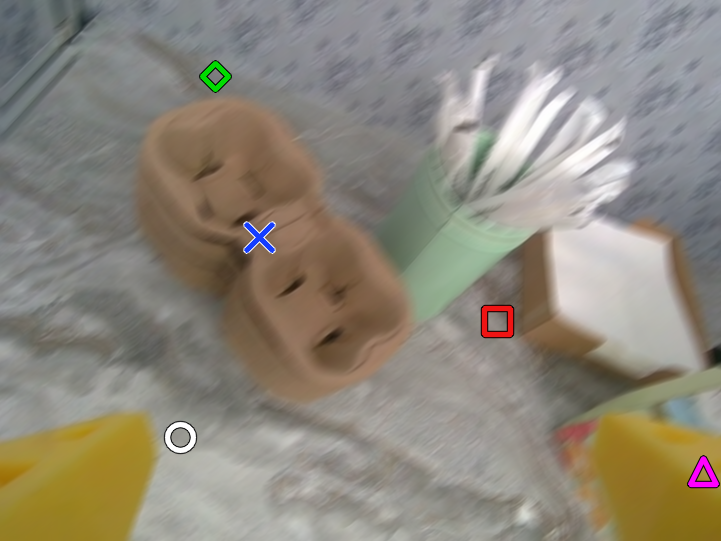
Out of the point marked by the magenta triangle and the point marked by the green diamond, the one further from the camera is the point marked by the green diamond.
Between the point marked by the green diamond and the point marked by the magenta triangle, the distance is 56.6 cm.
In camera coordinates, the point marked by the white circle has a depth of 32.0 cm.
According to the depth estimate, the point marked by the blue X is 28.3 cm from the camera.
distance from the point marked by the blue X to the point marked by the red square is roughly 29.7 cm
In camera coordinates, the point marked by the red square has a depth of 47.8 cm.
